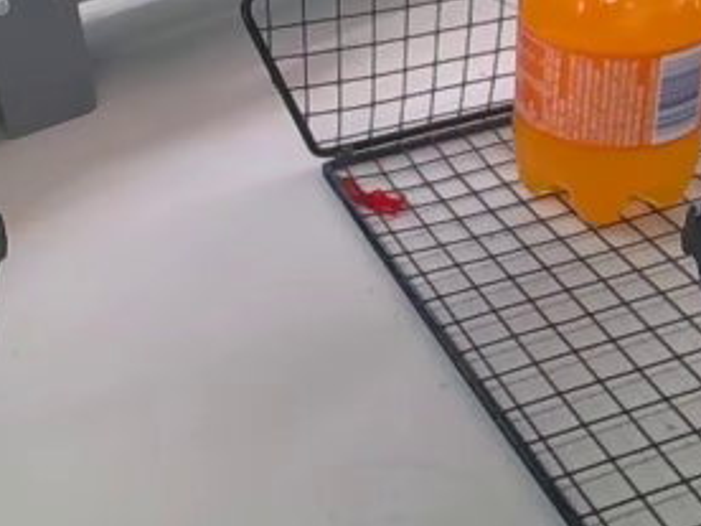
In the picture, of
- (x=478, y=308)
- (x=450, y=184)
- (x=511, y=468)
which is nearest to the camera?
(x=511, y=468)

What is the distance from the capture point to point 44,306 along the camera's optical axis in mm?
322

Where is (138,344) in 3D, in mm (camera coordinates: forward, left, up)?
(306, 65, -25)

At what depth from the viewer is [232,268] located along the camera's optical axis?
0.33m

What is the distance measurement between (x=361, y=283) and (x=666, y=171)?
0.10 metres

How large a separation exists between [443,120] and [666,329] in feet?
0.42

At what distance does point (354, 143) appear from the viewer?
38.1cm

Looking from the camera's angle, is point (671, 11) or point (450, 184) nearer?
point (671, 11)

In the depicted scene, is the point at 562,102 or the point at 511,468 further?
the point at 562,102

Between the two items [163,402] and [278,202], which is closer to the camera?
[163,402]

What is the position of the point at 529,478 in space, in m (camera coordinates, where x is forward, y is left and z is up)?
(0.261, -0.044, -0.053)

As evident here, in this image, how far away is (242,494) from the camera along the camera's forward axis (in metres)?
0.26

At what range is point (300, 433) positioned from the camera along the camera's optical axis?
275 mm

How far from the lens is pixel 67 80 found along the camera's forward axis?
1.351 ft

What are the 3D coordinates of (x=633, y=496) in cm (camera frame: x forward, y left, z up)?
(25.5, -6.8, -5.6)

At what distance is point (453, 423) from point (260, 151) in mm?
157

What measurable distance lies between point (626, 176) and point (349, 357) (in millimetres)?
107

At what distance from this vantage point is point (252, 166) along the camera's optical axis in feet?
1.26

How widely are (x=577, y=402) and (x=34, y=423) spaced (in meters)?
0.15

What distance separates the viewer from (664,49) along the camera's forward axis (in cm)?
29.9

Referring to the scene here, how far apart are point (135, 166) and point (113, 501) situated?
165 mm

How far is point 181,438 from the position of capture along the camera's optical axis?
27.5cm

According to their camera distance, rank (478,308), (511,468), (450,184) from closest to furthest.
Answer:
(511,468), (478,308), (450,184)
